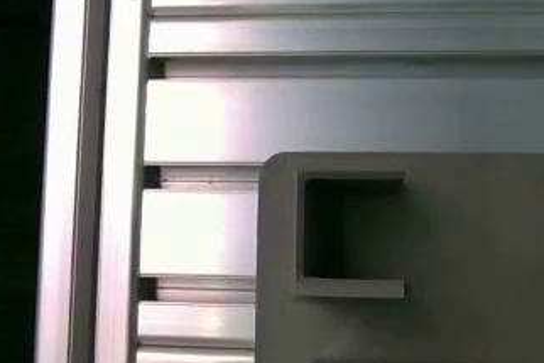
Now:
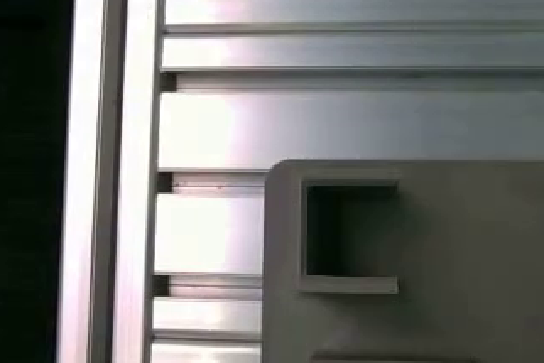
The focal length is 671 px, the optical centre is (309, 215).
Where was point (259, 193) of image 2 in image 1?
[253, 188]
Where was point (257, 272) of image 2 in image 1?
[251, 274]
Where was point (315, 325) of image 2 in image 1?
[313, 331]
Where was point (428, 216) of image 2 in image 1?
[435, 213]
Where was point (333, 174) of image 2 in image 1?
[332, 166]
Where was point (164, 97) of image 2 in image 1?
[151, 85]
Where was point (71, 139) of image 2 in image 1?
[51, 130]
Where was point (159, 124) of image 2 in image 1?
[145, 114]
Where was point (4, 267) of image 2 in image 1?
[0, 269]
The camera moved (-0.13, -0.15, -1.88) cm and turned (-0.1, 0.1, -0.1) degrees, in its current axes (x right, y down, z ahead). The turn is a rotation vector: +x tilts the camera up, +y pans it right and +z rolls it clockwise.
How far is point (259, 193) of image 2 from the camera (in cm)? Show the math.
Same point in image 1: (253, 188)
Lens distortion: small
With the camera's turn undone = (253, 188) rotated by (0.1, -0.1, 0.1) degrees = (252, 187)
Disparity in x = 252 − 259 = -7 px, too small to triangulate
Depth ≈ 25.3 cm
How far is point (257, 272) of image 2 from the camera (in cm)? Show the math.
Same point in image 1: (251, 274)
Lens distortion: small
With the camera's turn undone = (251, 274) rotated by (0.1, -0.1, 0.1) degrees = (250, 273)
Disparity in x = 250 − 257 = -7 px, too small to triangulate
Depth ≈ 24.9 cm
